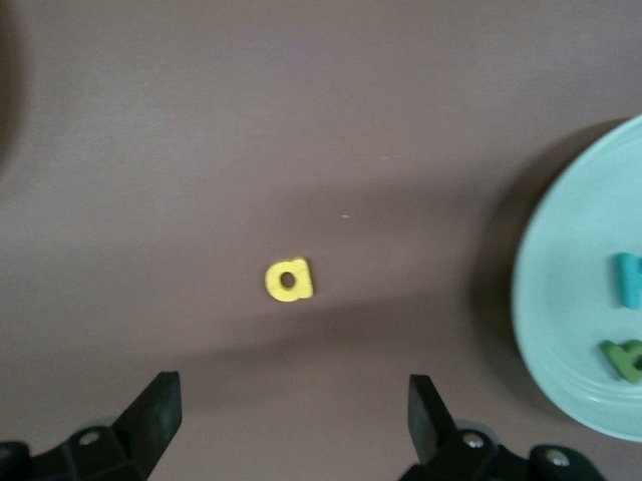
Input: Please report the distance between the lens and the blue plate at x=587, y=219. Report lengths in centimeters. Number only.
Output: 22.2
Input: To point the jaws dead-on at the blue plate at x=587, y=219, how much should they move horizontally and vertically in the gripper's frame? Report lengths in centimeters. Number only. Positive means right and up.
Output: [16.3, 6.5]
